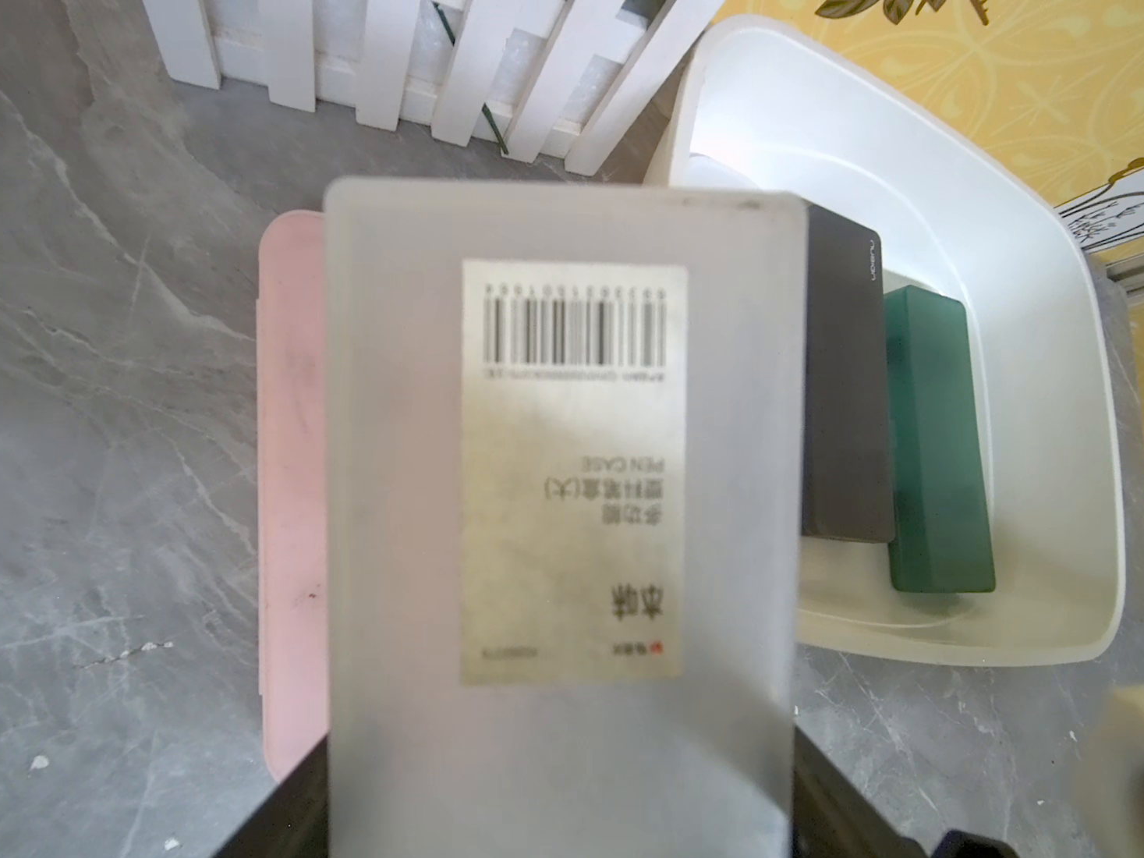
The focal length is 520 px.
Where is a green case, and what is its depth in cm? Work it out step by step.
Location: (939, 551)
Endpoints: (916, 287), (944, 592)
Size in the image = sqrt((944 - 916)^2 + (592 - 287)^2) = 306 px
True size ≈ 19.2 cm
Distance from the camera = focal length * true size / size in the image = 520 * 19.2 / 306 = 32.6 cm
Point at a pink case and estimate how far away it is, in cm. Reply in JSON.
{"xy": [289, 310], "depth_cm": 19.7}
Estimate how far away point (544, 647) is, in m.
0.074
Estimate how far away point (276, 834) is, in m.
0.068
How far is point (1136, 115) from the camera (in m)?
0.428
